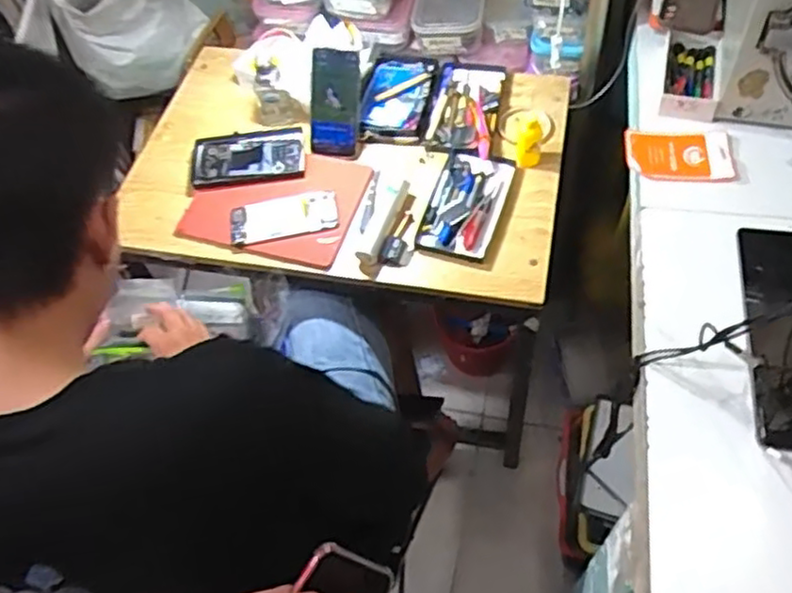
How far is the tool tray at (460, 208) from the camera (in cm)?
99.2
